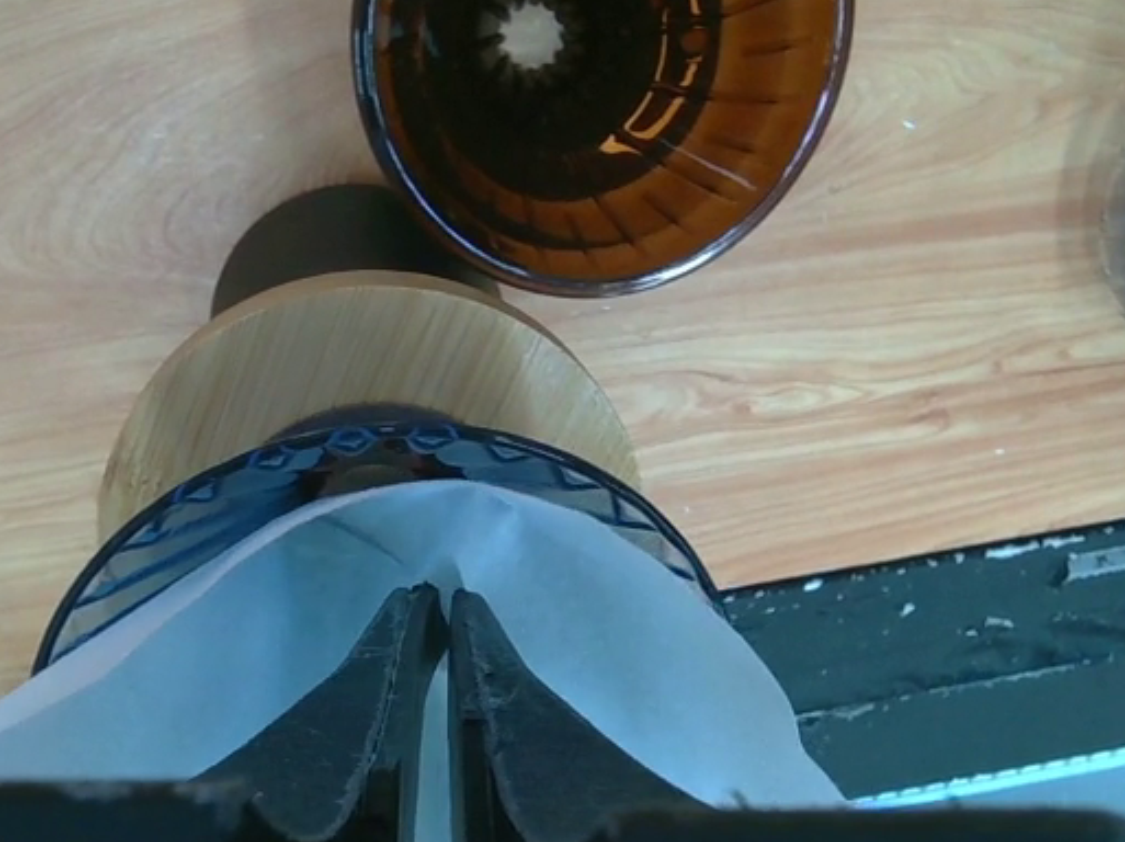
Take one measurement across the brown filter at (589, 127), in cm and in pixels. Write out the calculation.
Actual size ≈ 10.0 cm
Edge pixels: (367, 127), (823, 127)
Size in pixels = 823 − 367 = 456 px
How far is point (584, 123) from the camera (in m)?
0.258
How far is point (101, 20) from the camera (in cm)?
25.5
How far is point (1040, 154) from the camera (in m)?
0.298
